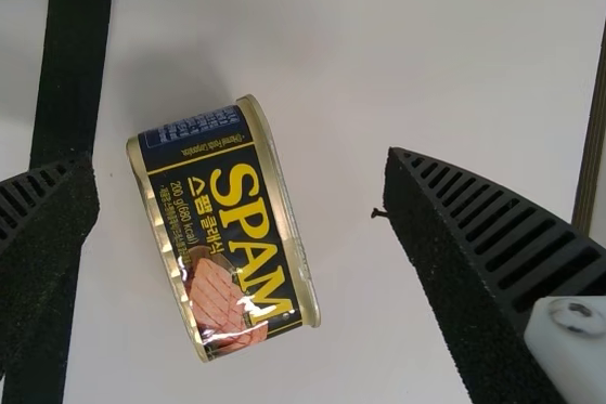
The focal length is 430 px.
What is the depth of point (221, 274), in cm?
12.9
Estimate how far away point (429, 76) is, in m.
0.226
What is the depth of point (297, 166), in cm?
20.8
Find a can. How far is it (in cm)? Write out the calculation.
Position in the image: (207, 168)
Opposite edges: (190, 117), (264, 339)
Apparent size = sqrt((264 - 190)^2 + (339 - 117)^2) = 234 px
True size ≈ 7.4 cm
Distance from the camera = focal length * true size / apparent size = 430 * 7.4 / 234 = 13.6 cm
